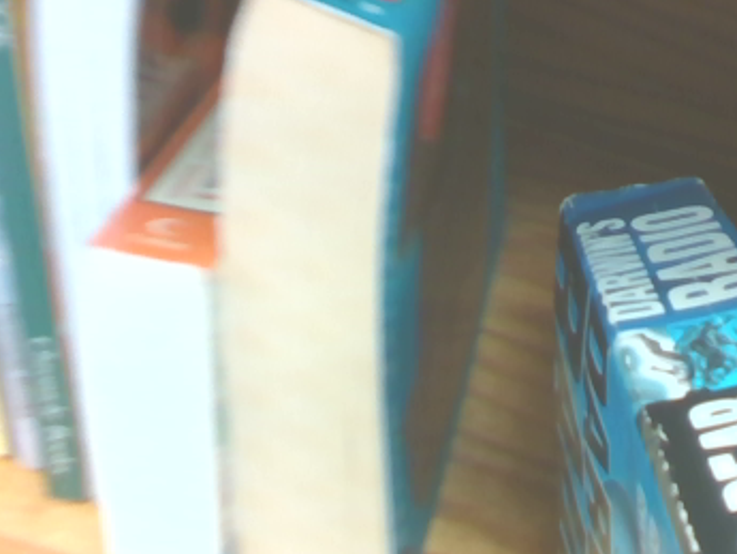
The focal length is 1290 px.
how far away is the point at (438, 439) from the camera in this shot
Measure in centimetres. About 31.7 centimetres.
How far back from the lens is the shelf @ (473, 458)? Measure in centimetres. About 33.4 centimetres.
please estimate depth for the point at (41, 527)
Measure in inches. About 11.3 inches.
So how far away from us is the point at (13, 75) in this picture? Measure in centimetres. About 25.1 centimetres.
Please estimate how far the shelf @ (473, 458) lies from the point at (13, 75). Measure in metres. About 0.150 metres.
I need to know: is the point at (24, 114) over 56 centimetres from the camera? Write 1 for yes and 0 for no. 0
